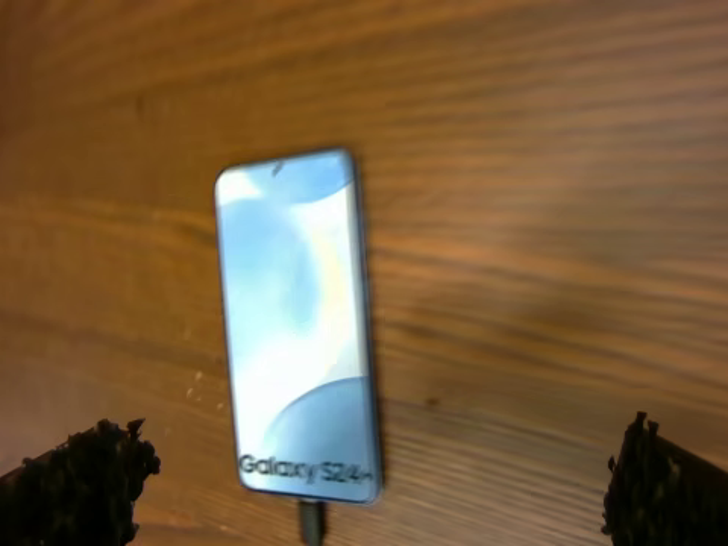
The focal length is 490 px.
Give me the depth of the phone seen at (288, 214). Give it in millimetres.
It's roughly 226 millimetres from the lens.
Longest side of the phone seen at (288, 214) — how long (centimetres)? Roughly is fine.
Roughly 16 centimetres at its longest.
